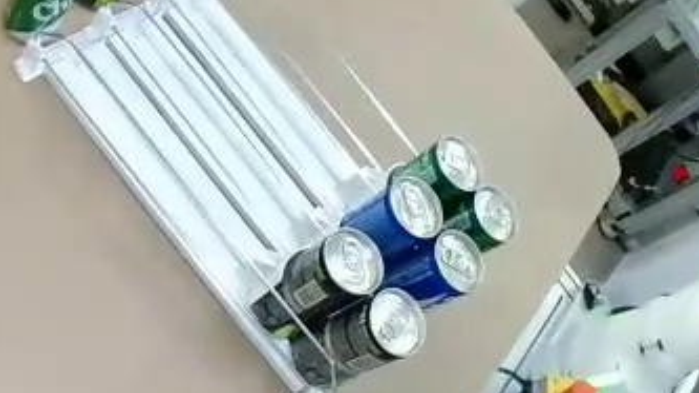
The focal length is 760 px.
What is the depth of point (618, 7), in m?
3.165
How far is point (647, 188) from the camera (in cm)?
251.6
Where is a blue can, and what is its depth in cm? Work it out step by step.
Location: (443, 272)
Endpoints: (421, 251), (453, 298)
Span in the image = sqrt((453 - 421)^2 + (298 - 251)^2) = 57 px
True span: about 4.4 cm
Depth = focal length * true span / span in the image = 760 * 4.4 / 57 = 58.7 cm
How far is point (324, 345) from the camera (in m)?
0.585
